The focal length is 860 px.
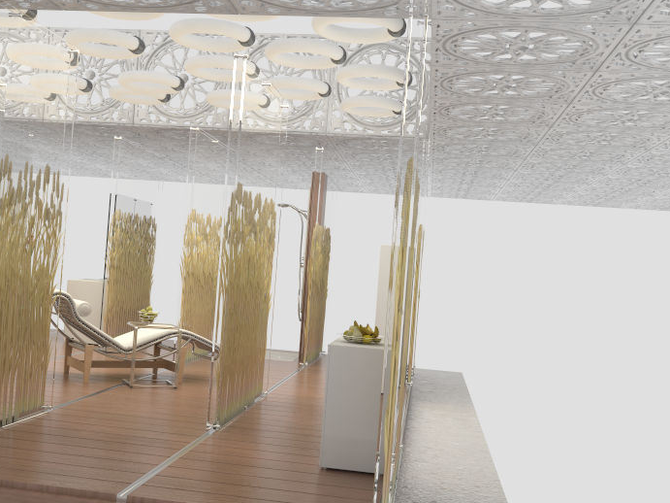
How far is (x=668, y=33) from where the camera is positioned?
555cm

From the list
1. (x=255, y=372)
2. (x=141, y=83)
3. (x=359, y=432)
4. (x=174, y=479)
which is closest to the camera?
(x=174, y=479)

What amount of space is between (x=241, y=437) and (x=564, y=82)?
12.4 ft

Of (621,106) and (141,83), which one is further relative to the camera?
(141,83)

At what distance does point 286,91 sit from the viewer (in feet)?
30.8

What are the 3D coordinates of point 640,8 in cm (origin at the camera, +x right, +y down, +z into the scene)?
(175, -140, 509)

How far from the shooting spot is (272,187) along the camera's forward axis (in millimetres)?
7207

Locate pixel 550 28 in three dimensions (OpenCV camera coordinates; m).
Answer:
(1.36, -1.41, 5.58)

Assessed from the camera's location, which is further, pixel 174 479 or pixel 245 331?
pixel 245 331

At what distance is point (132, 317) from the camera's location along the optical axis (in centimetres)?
1128

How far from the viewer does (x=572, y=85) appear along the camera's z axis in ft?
23.4

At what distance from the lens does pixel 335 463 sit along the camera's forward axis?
497 centimetres

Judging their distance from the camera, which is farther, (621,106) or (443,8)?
(621,106)

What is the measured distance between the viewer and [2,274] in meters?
5.19

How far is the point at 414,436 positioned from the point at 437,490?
1783 mm

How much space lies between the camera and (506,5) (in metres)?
5.17

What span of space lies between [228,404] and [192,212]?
12.0 feet

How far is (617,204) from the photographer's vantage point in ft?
54.0

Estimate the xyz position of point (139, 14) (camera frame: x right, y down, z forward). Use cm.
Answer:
(-152, -184, 661)

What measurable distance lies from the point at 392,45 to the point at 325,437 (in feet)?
21.5

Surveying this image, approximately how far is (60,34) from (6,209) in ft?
21.1

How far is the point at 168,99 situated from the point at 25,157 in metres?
4.77

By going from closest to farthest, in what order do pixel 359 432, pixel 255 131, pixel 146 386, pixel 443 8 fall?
1. pixel 359 432
2. pixel 443 8
3. pixel 255 131
4. pixel 146 386
